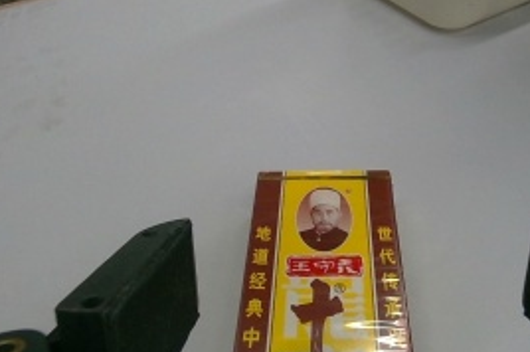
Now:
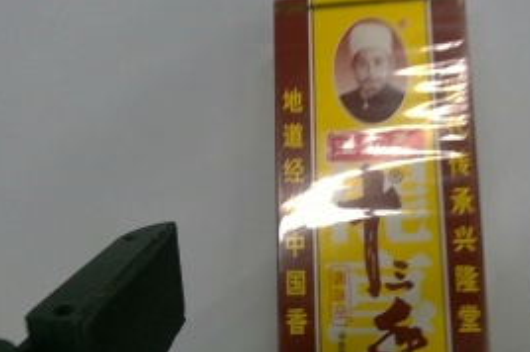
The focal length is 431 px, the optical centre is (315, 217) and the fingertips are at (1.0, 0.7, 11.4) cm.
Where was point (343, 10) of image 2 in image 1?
[306, 181]
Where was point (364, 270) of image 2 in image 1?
out of view
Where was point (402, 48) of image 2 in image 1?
[347, 205]
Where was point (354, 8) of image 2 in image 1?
[315, 181]
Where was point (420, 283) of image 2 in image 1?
out of view
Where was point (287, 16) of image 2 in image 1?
[267, 181]
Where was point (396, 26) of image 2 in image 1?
[343, 192]
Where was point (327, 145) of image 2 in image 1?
[286, 264]
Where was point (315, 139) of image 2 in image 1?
[277, 259]
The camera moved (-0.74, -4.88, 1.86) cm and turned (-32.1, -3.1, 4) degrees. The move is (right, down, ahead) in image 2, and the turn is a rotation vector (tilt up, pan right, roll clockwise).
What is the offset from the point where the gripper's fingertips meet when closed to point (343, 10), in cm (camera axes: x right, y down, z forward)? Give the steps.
Match in image 1: (306, 181)
Lens distortion: small
With the camera's turn undone = (306, 181) rotated by (32.1, 3.1, -4) degrees = (317, -106)
Parallax in y = -106 − 10 = -116 px
Pixels from centre = -106 − 217 = -323 px
Depth = (focal length × move down − pixels from centre × move ahead) ÷ parallax = (431 × (-4.88) − (-323) × 1.86) ÷ (-116) = (-2103.28 − (-600.78)) ÷ (-116) = -1502.5 ÷ (-116) = 13.0 cm
Right of the camera = (x − centre x) × depth ÷ focal length = (343 − 315) × 13.0 ÷ 431 = 0.8 cm
Down from the camera = (y − centre y) × depth ÷ focal length = (10 − 217) × 13.0 ÷ 431 = -6.2 cm
From the fingertips = (right, down, depth) − fingertips = (0.8, -6.2, 13.0) − (1.0, 0.7, 11.4) = (-0.2, -6.9, 1.6) cm
Between the fingers? no
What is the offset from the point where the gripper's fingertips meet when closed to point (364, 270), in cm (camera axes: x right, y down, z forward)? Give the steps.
Match in image 1: out of view, so can't triangulate
Depth by eye ≈ 12.1 cm
Right of the camera = (x − centre x) × depth ÷ focal length = (364 − 315) × 12.1 ÷ 431 = 1.4 cm
Down from the camera = (y − centre y) × depth ÷ focal length = (270 − 217) × 12.1 ÷ 431 = 1.5 cm
From the fingertips = (right, down, depth) − fingertips = (1.4, 1.5, 12.1) − (1.0, 0.7, 11.4) = (0.4, 0.8, 0.7) cm
Between the fingers? yes
